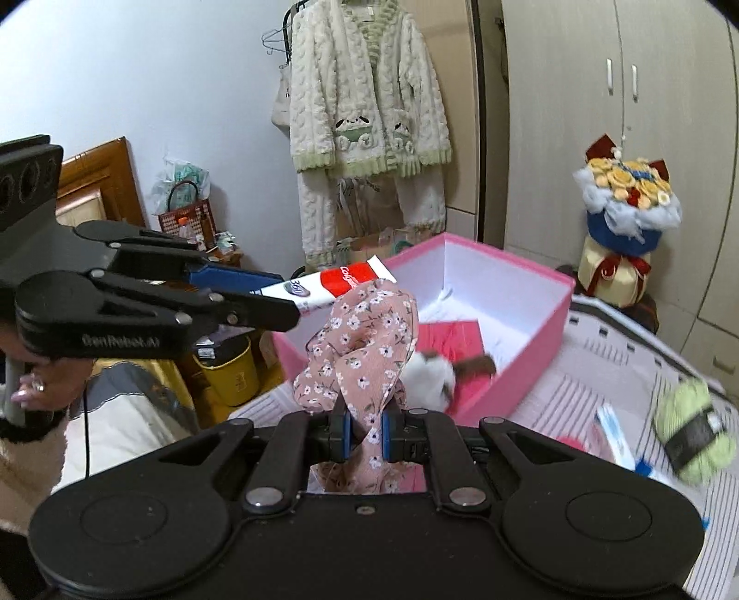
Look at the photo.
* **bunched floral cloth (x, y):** (360, 342)
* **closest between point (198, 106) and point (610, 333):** point (610, 333)
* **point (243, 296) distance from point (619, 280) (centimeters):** 83.3
